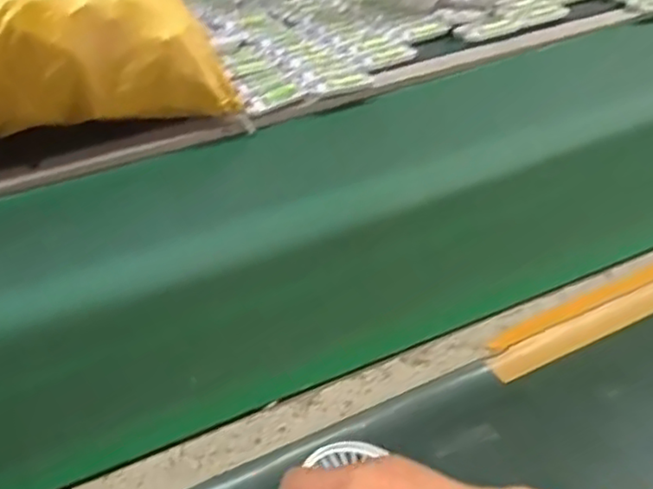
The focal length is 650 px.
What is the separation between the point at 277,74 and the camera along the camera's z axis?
908 millimetres

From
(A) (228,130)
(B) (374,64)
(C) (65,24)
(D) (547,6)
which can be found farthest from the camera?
(D) (547,6)

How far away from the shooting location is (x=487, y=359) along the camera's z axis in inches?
22.03

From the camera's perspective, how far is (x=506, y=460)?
50.3 centimetres

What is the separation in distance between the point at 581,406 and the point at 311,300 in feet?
0.996

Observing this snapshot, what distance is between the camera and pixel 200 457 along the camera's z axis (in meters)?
0.478

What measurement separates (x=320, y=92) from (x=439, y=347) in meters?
0.430

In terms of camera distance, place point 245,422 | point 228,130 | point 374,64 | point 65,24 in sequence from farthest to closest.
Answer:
point 374,64
point 228,130
point 65,24
point 245,422

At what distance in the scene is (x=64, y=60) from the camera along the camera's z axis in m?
0.688

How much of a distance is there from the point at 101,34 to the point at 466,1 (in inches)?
23.28

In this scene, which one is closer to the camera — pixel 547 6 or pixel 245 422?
pixel 245 422

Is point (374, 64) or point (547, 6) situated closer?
point (374, 64)

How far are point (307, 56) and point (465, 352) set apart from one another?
1.771ft

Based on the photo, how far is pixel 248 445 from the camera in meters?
0.487

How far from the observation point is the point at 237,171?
31.17 inches

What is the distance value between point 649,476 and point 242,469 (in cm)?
30.0

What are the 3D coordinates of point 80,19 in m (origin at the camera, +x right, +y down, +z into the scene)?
(-0.272, -0.247, 0.688)

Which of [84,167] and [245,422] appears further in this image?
[84,167]

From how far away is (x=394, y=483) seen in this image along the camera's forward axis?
1.223ft

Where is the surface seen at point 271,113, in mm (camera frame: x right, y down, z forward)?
(-76, -167, 839)

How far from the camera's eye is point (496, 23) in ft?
3.404

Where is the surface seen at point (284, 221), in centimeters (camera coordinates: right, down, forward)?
(-5.5, -2.7, 79.1)

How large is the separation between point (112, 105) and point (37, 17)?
12.4 centimetres
